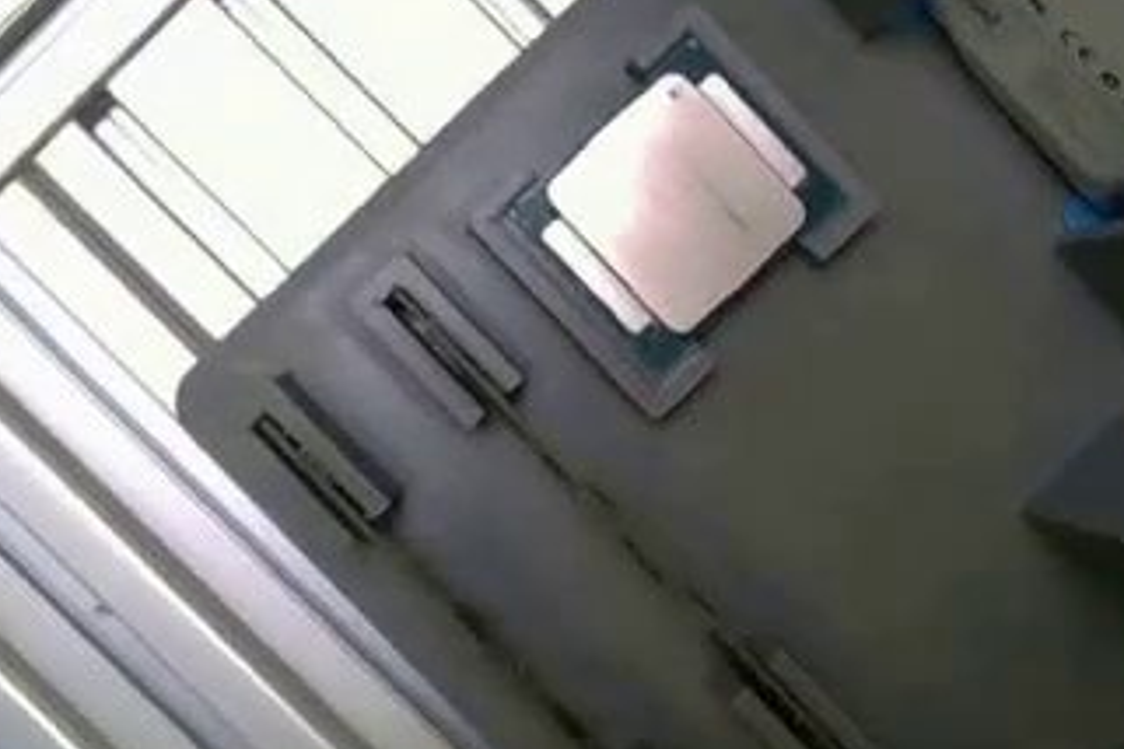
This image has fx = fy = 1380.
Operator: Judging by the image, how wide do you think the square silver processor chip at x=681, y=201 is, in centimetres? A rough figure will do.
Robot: 5 cm
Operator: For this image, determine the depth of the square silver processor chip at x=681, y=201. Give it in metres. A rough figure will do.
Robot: 0.28 m
